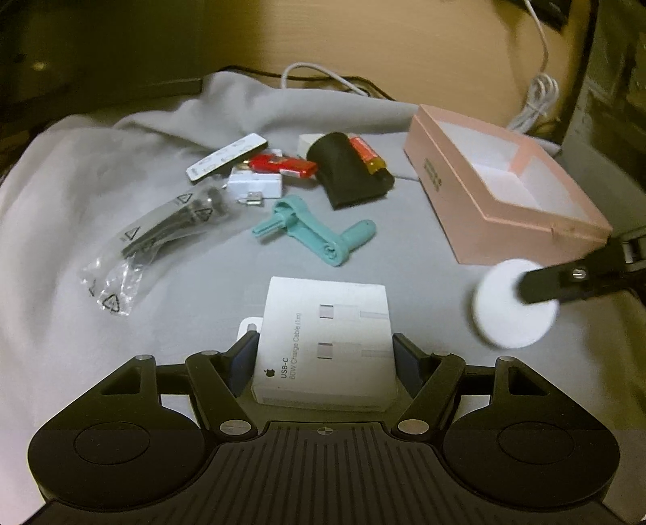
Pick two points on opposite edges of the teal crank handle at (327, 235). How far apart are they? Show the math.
Physical size ≈ 7.3 cm
Opposite edges: (270, 216), (360, 246)
Size in pixels = √((360 - 270)² + (246 - 216)²) = 95 px
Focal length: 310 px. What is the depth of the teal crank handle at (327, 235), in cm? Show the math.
Depth = focal length × physical size / size in pixels = 310 × 7.3 / 95 = 23.8 cm
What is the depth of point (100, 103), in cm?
24.9
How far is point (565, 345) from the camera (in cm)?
18.9
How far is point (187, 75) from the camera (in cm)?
24.9
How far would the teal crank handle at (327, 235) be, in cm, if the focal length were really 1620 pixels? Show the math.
Depth = focal length × physical size / size in pixels = 1620 × 7.3 / 95 = 124.5 cm
